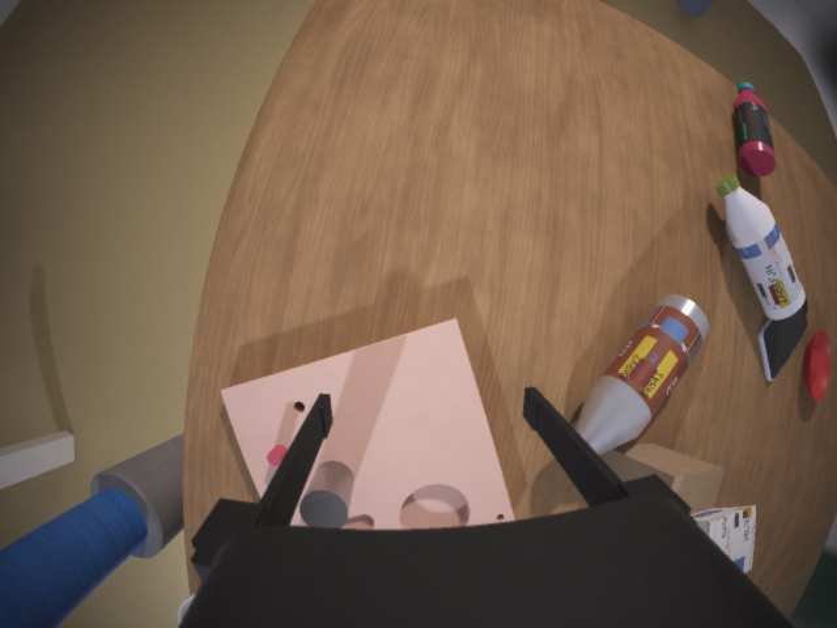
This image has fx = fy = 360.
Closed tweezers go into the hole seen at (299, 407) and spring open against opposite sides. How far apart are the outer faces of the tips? 8 mm
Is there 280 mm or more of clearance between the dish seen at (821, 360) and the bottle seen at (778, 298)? Nope
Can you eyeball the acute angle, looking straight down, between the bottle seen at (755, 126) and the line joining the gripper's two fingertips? 67 degrees
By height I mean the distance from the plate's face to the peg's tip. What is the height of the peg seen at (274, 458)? 17 mm
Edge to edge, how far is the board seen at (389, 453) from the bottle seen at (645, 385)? 46 mm
